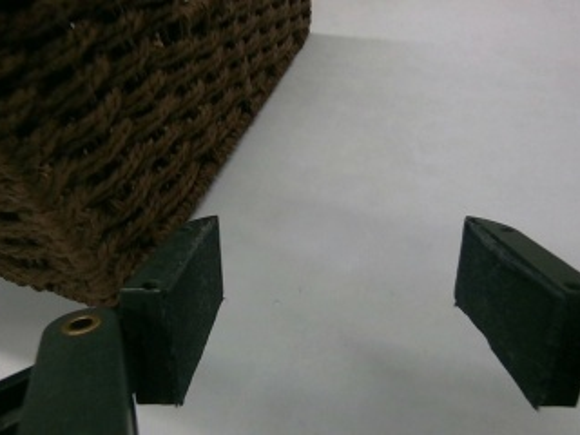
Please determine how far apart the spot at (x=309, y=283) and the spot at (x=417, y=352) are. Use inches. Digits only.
1.9
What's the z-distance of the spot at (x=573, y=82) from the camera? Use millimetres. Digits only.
245
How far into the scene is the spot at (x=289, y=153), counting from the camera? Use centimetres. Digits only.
21.8
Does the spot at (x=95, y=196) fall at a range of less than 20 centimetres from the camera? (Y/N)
Y.
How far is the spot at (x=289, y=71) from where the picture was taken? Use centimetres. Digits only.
28.2
